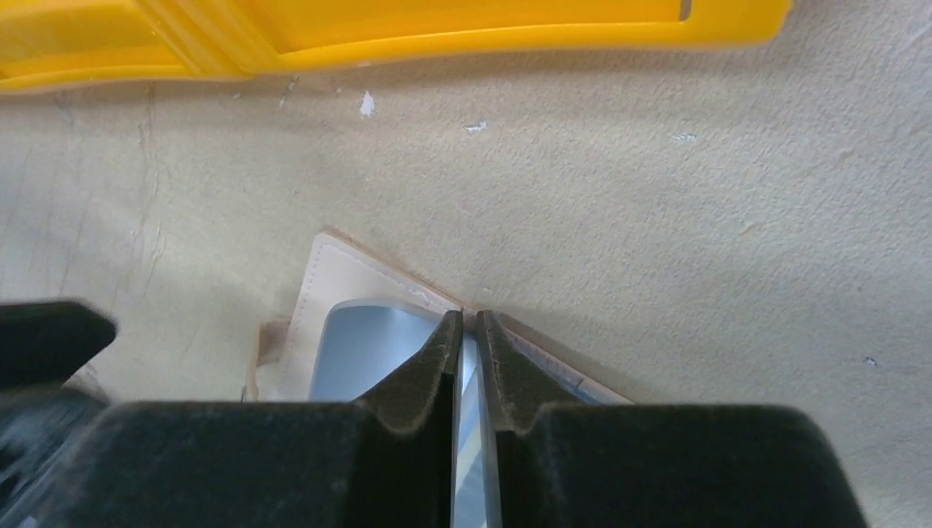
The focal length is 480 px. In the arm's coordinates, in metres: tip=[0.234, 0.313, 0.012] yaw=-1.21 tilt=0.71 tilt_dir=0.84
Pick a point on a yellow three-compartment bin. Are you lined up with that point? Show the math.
Yellow three-compartment bin: pixel (73, 41)
Where the gripper would land if lowered vertically: (476, 314)
Error right in the image ≈ -0.104 m
Error up in the image ≈ 0.081 m
Image right, in the arm's axes = (cos(yaw), sin(yaw)) = (cos(-1.21), sin(-1.21)) = (0.353, -0.936)
Image up, in the arm's axes = (-sin(yaw), cos(yaw)) = (0.936, 0.353)
Move = error right × image right + error up × image up = -0.104 × (0.353, -0.936) + 0.081 × (0.936, 0.353) = (0.039, 0.126) m
New position = tip + move = (0.234, 0.313) + (0.039, 0.126) = (0.273, 0.439) m
Length of the move = √(0.039² + 0.126²) = 0.132 m
Lined up (within 0.02 m)? 0.132 ≥ 0.02, so no
